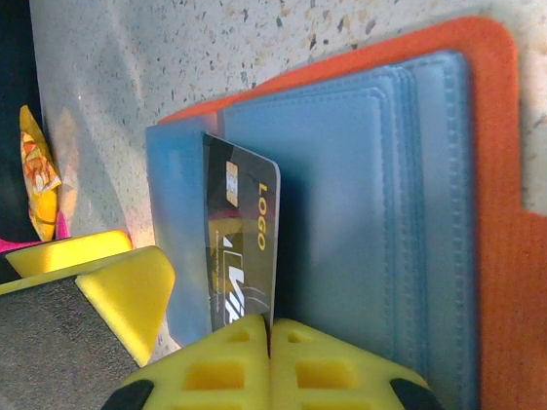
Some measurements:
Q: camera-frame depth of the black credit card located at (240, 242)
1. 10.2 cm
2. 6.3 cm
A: 1.
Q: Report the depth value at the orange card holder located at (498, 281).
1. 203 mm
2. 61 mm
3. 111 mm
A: 2.
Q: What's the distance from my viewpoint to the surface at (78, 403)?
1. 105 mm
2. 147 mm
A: 1.
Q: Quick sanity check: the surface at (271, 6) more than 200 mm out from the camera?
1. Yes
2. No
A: 2.
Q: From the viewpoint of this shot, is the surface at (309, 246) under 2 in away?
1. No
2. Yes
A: 1.
